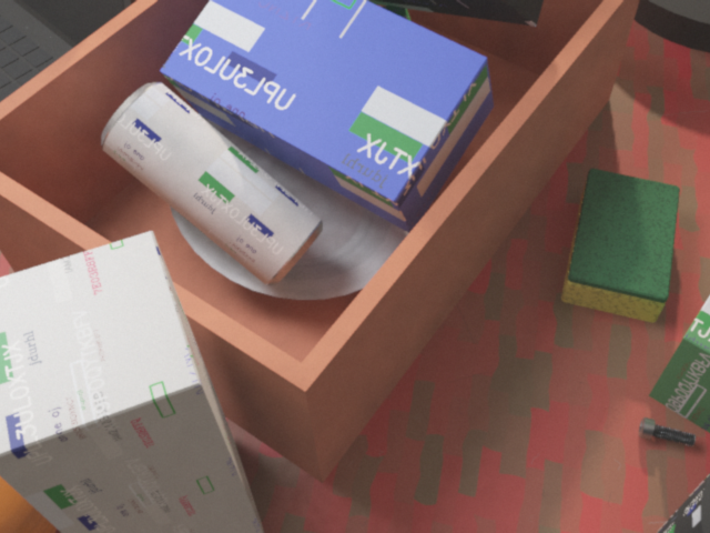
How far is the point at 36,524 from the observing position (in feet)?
1.382

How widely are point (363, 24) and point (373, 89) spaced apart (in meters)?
0.044

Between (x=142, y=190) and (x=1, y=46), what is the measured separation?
19.7cm

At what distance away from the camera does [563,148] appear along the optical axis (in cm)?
58.7

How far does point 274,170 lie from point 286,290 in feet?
0.334

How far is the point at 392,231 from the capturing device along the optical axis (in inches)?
22.17

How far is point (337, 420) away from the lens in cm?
44.1

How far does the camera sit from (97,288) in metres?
0.309

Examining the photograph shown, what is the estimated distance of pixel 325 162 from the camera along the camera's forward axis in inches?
18.54

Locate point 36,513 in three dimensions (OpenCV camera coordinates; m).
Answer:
(-0.160, 0.124, 0.420)

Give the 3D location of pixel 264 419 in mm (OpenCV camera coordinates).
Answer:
(-49, 83, 452)

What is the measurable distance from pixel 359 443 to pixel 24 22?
0.464 meters

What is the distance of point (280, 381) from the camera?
0.388 metres

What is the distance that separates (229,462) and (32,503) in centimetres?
7.6

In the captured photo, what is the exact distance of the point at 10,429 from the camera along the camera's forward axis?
0.914 ft

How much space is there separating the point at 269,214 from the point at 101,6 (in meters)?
0.241

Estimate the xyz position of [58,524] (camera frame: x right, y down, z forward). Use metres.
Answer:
(-0.117, 0.102, 0.329)

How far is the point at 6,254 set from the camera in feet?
1.786
